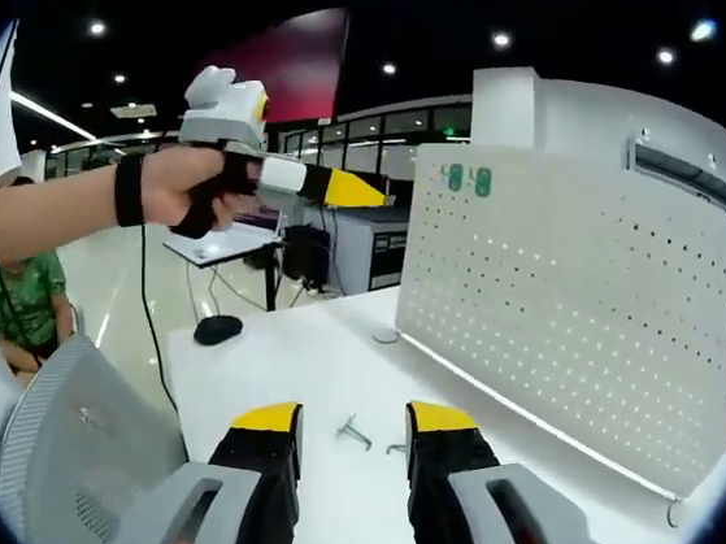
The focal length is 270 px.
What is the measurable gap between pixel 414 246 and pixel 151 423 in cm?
49.0

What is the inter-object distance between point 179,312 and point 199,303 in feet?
0.694

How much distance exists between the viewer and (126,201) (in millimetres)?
150

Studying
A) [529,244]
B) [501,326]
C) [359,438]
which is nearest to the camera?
[359,438]

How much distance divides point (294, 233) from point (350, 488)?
8.752 feet

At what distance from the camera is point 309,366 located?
420mm

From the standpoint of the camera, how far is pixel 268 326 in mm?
519

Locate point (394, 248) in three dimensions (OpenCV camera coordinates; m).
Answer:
(0.289, -0.217, 2.534)

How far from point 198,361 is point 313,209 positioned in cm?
262.9

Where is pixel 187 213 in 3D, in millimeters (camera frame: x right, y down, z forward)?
(-147, -50, 194)

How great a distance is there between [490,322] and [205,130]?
0.426m

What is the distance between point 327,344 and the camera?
1.603 ft

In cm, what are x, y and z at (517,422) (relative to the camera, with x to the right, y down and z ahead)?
(23.3, 22.3, 31.7)

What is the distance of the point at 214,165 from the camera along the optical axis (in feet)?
0.589

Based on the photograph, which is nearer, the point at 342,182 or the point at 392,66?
the point at 342,182

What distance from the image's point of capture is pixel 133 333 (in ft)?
4.958

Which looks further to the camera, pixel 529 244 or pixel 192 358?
pixel 192 358

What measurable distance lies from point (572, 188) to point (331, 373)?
1.432ft

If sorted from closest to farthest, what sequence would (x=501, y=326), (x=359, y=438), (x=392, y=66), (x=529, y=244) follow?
(x=359, y=438)
(x=529, y=244)
(x=501, y=326)
(x=392, y=66)

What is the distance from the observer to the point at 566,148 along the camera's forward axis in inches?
74.43

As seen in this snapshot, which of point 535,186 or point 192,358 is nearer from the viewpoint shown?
point 535,186

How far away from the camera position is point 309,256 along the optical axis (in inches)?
104.28

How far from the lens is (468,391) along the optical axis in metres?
0.391
